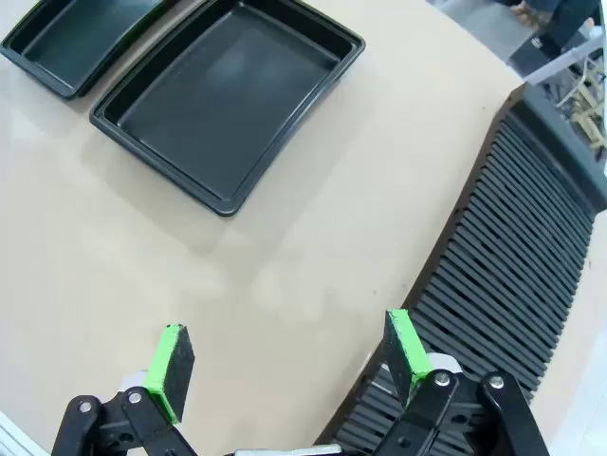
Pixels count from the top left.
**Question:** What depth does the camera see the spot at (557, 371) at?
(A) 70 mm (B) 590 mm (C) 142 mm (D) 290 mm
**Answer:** (D)

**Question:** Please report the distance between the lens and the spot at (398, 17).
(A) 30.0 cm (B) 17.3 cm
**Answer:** (A)

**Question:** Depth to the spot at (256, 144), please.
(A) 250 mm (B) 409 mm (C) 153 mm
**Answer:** (A)

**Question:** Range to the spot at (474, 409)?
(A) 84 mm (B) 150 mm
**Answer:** (A)

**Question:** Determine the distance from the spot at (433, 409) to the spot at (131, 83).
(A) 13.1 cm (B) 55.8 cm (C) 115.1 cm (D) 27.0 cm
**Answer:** (D)

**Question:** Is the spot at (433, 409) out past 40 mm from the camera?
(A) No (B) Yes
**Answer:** (B)

